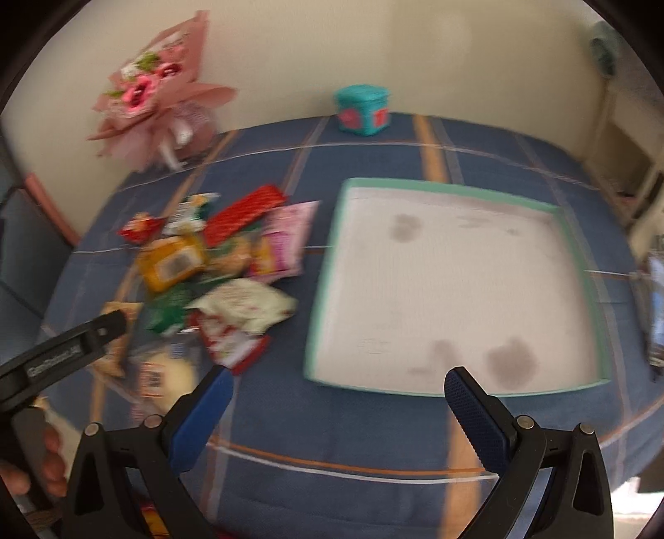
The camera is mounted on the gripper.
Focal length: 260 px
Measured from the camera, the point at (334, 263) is 23.8cm away.
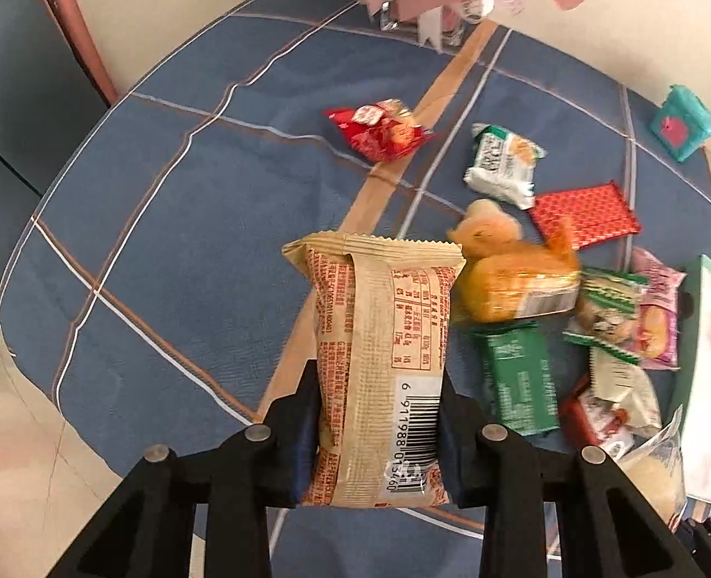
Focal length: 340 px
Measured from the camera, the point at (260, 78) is 32.5cm away.
